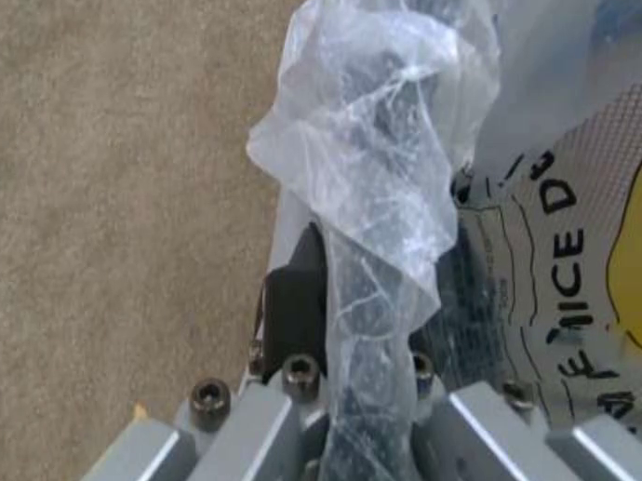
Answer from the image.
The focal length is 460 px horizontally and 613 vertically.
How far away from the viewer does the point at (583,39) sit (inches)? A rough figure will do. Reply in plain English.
The distance from the camera to the point at (583,39) is 8in.
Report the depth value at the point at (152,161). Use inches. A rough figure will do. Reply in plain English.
In this image, the depth of the point at (152,161) is roughly 16in.
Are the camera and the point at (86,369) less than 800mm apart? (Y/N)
Y
